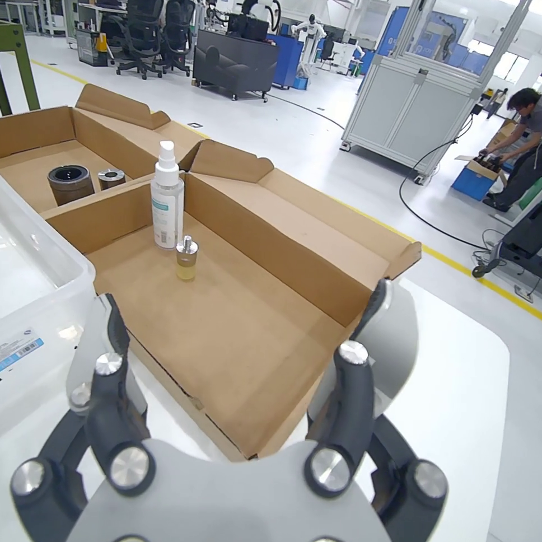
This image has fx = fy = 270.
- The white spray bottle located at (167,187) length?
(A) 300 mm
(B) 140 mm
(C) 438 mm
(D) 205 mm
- (B)
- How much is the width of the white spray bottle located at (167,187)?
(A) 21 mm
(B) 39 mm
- (B)
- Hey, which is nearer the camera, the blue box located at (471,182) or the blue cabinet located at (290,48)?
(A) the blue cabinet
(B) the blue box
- (B)
